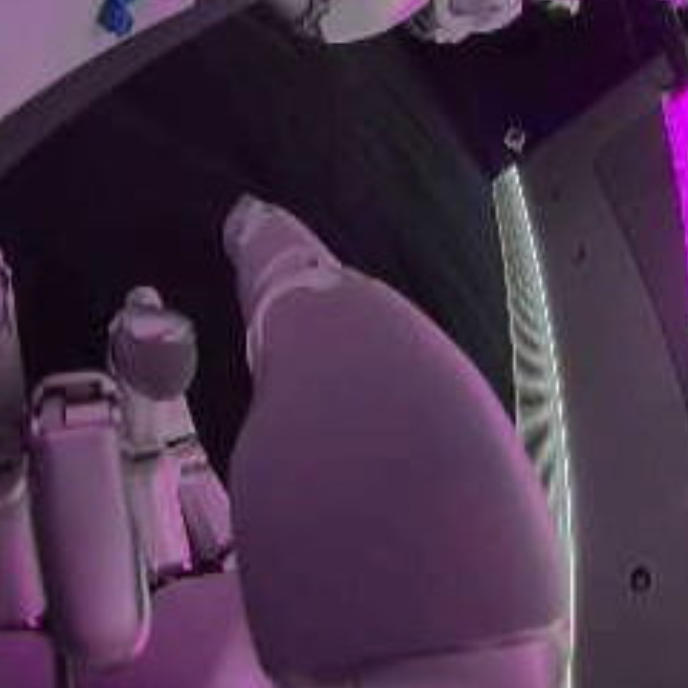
The actual distance between pixel (58, 41) and pixel (528, 147) is close to 3254 mm.
A string stretched from pixel (551, 253) to pixel (116, 64) would measure 2535 mm.
From the lens, pixel (528, 147) is about 2769 mm away.
The estimated depth of pixel (551, 253) from the camera is 2295 mm.
As for pixel (116, 64) and pixel (53, 32), the farther away is pixel (116, 64).
The depth of pixel (58, 41) is 175 mm.
Pixel (24, 70) lies at roughly 159 mm from the camera.
